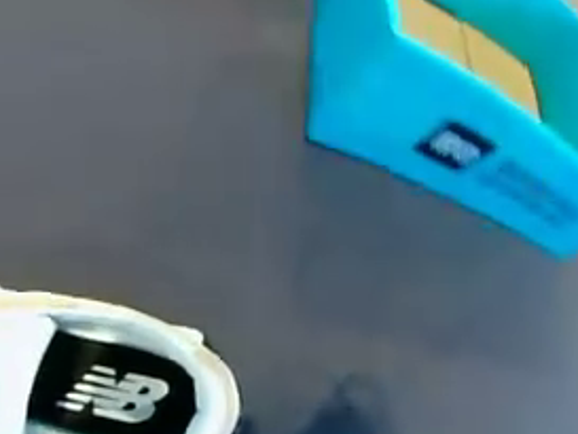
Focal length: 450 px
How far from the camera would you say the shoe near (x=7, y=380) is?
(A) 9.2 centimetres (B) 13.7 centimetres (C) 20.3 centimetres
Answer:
(B)
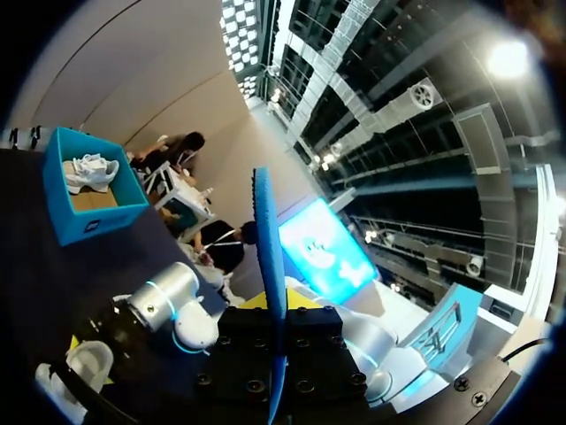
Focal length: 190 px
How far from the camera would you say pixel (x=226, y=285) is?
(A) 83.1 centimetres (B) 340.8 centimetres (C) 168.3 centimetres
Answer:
(C)
